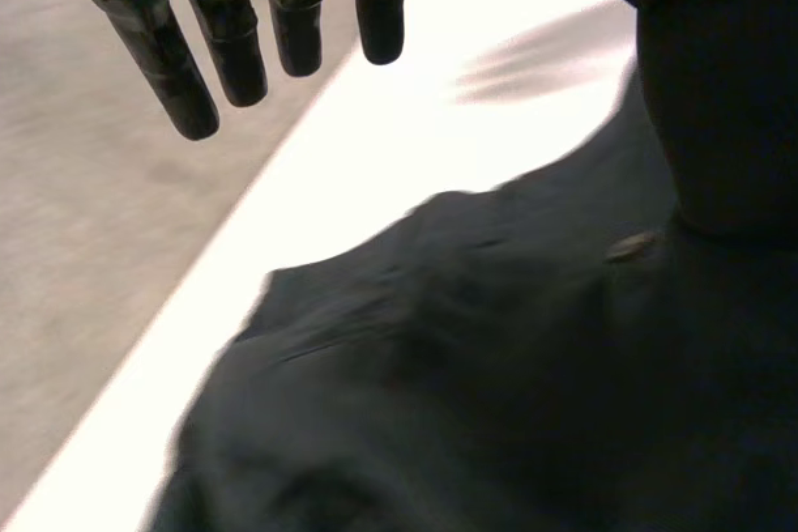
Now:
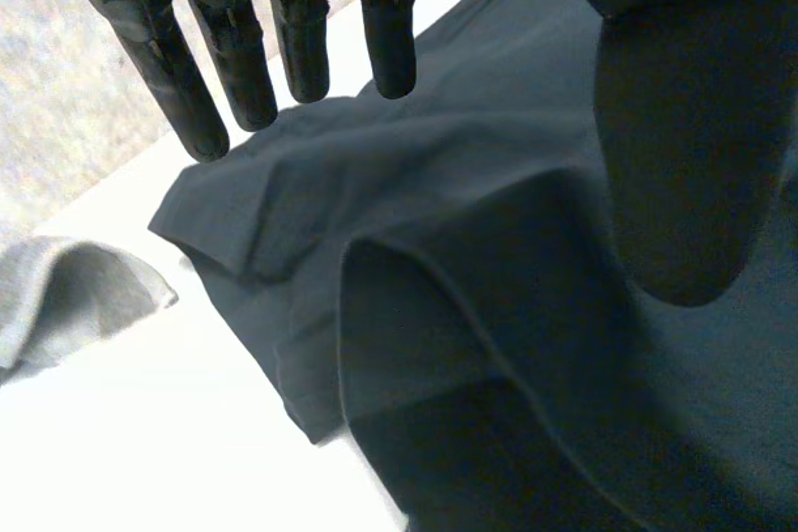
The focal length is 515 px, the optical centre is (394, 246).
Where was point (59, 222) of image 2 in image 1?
[25, 508]
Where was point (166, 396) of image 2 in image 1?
out of view
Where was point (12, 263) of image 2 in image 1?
out of view
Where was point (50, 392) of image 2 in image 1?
out of view
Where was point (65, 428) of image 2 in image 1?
out of view
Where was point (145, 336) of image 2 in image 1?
out of view
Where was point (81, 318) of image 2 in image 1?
out of view
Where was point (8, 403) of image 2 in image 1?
out of view
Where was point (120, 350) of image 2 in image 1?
out of view
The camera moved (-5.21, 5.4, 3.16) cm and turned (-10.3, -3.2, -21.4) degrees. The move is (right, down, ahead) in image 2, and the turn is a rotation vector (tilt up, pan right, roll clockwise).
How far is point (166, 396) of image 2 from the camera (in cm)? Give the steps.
In image 1: out of view, so can't triangulate
Depth by eye ≈ 29.5 cm
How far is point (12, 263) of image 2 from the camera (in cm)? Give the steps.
In image 1: out of view, so can't triangulate
Depth by eye ≈ 34.7 cm
